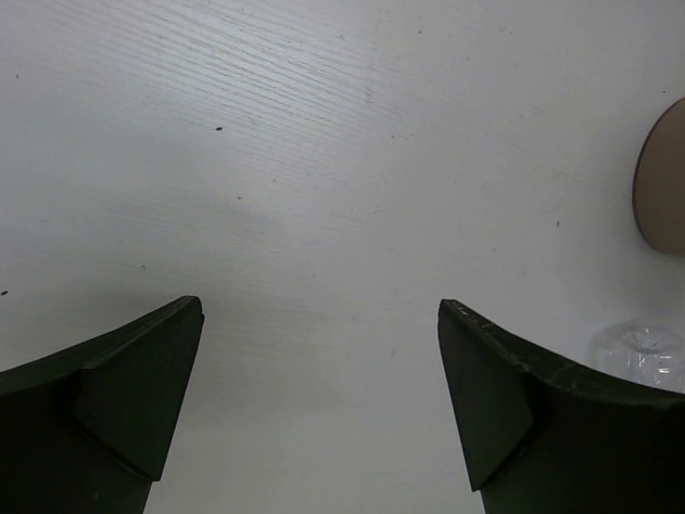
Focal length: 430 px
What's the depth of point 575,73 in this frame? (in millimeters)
347 millimeters
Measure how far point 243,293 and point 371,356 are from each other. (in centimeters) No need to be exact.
12 centimeters
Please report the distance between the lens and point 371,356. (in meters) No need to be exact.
0.34 meters
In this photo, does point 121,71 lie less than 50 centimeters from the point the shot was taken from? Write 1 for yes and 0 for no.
1
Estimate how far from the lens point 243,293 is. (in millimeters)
288 millimeters
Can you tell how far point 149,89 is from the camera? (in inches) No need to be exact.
10 inches
